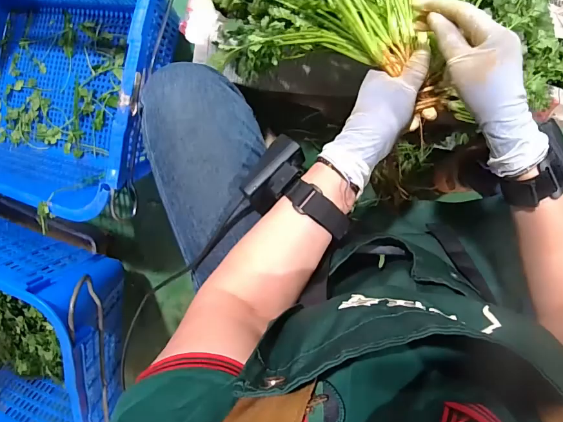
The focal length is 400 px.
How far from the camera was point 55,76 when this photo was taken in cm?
80.4

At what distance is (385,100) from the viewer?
34.5 centimetres

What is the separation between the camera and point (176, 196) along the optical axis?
389 mm

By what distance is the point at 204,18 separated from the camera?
18.07 inches

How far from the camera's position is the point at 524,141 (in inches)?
10.37

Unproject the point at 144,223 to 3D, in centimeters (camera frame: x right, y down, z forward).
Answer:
(-31.3, 3.4, 87.5)

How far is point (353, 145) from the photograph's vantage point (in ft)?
1.139

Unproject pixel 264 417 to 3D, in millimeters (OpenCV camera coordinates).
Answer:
(-11, 102, 178)

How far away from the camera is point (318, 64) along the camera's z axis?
46.3 centimetres

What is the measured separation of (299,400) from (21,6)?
107.6 cm

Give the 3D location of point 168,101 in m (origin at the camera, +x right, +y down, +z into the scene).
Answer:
(-0.108, -0.101, 0.357)

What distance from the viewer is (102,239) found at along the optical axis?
81.8cm

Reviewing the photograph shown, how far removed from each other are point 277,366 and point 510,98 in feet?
0.814

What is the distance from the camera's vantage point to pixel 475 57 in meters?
0.255
